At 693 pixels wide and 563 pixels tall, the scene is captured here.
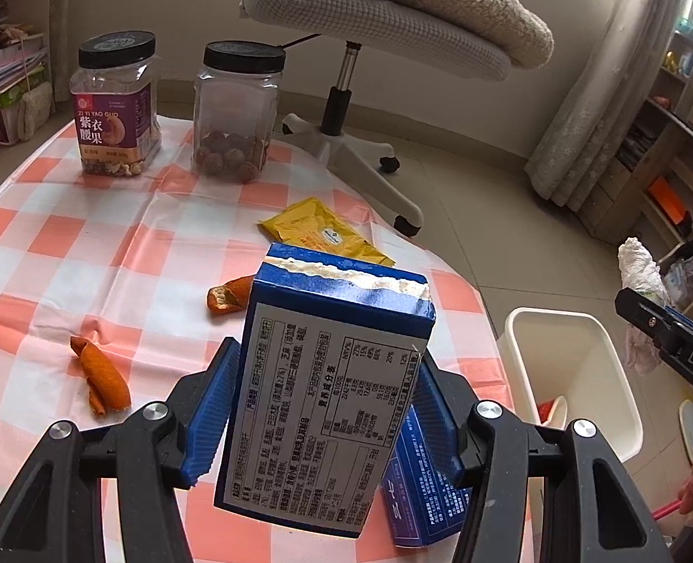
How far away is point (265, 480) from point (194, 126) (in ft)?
1.202

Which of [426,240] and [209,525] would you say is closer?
[209,525]

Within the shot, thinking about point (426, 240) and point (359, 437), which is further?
point (426, 240)

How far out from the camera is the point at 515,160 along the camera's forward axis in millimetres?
1372

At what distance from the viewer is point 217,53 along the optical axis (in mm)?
273

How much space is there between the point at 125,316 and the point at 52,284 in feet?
0.291

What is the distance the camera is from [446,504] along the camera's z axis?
0.175 meters

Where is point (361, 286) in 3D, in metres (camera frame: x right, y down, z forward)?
(0.005, 0.002, 0.106)

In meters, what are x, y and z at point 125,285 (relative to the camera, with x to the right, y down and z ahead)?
(-0.191, 0.006, 0.253)

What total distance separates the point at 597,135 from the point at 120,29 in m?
1.814

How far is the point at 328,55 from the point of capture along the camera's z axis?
101.5cm

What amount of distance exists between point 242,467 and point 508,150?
1602mm

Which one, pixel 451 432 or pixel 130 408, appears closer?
pixel 451 432

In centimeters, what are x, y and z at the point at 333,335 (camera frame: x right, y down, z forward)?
(-0.4, 1.6, 10.1)

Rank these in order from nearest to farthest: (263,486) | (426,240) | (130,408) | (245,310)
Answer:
(263,486) < (130,408) < (245,310) < (426,240)

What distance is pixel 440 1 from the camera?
36.2cm

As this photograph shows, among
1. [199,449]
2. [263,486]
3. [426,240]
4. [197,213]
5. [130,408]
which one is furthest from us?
[426,240]

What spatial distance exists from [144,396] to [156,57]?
35.5 cm

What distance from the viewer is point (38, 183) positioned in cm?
28.7

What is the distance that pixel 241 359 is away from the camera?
3.96 inches

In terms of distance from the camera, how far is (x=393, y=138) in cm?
125.4

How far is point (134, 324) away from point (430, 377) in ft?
0.785

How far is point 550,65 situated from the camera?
3.390 ft
